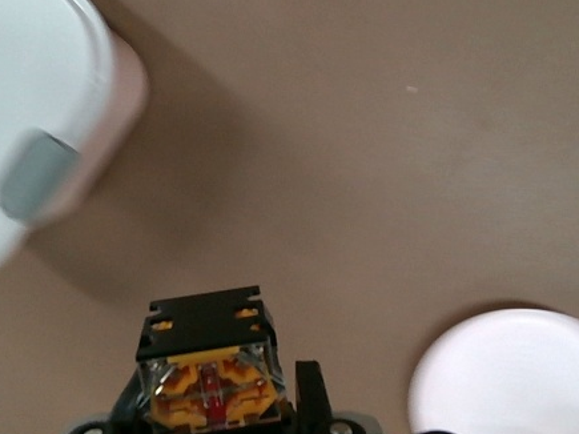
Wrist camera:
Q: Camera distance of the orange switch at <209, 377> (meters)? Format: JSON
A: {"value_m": 0.125}
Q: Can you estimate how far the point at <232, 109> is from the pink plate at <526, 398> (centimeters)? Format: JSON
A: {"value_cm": 37.8}
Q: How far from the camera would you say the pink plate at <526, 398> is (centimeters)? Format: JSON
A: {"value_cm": 48.1}
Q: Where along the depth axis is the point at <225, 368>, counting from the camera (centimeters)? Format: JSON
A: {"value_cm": 12.5}
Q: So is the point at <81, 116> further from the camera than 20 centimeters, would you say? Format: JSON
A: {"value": true}
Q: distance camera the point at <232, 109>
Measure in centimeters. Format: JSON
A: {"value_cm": 48.2}
